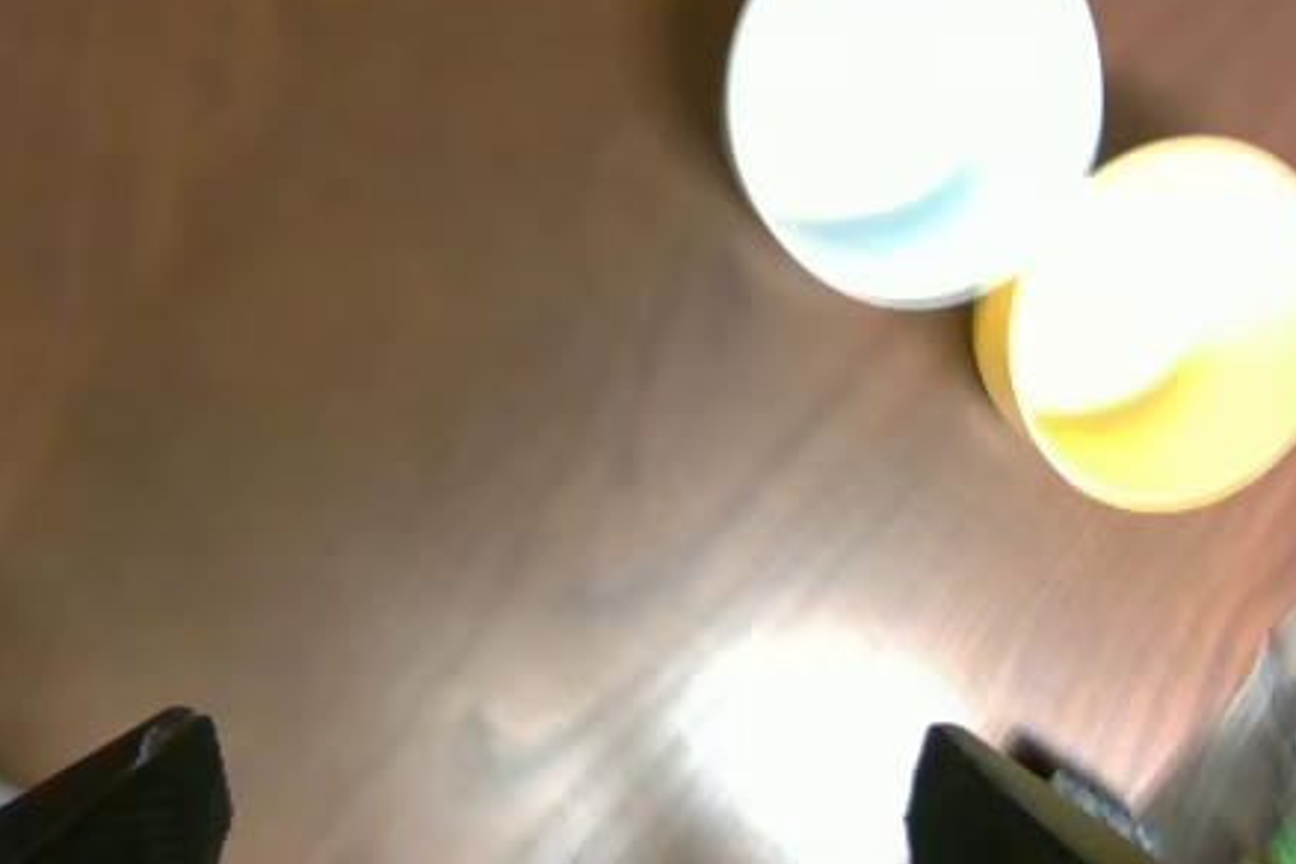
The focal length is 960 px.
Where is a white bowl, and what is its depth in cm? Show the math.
Location: (912, 66)
Edges: (726, 112), (1099, 112)
Span in the image = 1099 - 726 = 373 px
Actual span ~ 12.5 cm
Depth = focal length * actual span / span in the image = 960 * 12.5 / 373 = 32.2 cm
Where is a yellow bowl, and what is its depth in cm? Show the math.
Location: (1158, 335)
Edges: (1078, 223), (1295, 440)
Span in the image = sqrt((1295 - 1078)**2 + (440 - 223)**2) = 307 px
Actual span ~ 11.3 cm
Depth = focal length * actual span / span in the image = 960 * 11.3 / 307 = 35.3 cm
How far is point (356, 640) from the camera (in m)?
0.350
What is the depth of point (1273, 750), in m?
1.402
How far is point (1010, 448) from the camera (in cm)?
36.3
